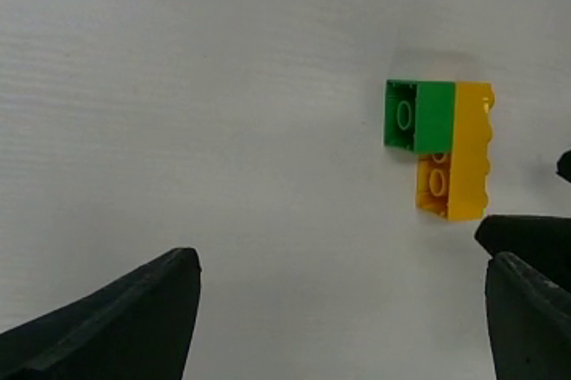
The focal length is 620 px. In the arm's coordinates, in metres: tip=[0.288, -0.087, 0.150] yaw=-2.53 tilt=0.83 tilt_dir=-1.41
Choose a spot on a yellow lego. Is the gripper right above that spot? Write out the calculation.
Yellow lego: at (450, 178)
Spot straight below the gripper: (215, 188)
Gap right in the image: about 0.099 m
Gap up in the image: about 0.002 m
Image right, in the arm's axes = (cos(yaw), sin(yaw)) = (cos(-2.53), sin(-2.53)) = (-0.819, -0.574)
Image up, in the arm's axes = (-sin(yaw), cos(yaw)) = (0.574, -0.819)
Move = gap right * image right + gap up * image up = 0.099 * (-0.819, -0.574) + 0.002 * (0.574, -0.819) = (-0.080, -0.058) m
Target = tip + move = (0.288, -0.087) + (-0.080, -0.058) = (0.208, -0.145) m
Distance to move = sqrt((-0.080)^2 + (-0.058)^2) = 0.099 m
Lined up (within 0.02 m)? 0.099 >= 0.02, so no
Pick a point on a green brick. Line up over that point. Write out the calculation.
Green brick: at (419, 107)
Spot straight below the gripper: (215, 188)
Gap right in the image: about 0.082 m
Gap up in the image: about 0.034 m
Image right, in the arm's axes = (cos(yaw), sin(yaw)) = (cos(-2.53), sin(-2.53)) = (-0.819, -0.574)
Image up, in the arm's axes = (-sin(yaw), cos(yaw)) = (0.574, -0.819)
Move = gap right * image right + gap up * image up = 0.082 * (-0.819, -0.574) + 0.034 * (0.574, -0.819) = (-0.048, -0.075) m
Target = tip + move = (0.288, -0.087) + (-0.048, -0.075) = (0.240, -0.162) m
Distance to move = sqrt((-0.048)^2 + (-0.075)^2) = 0.089 m
Lined up to begin with (within 0.02 m)? 0.089 >= 0.02, so no
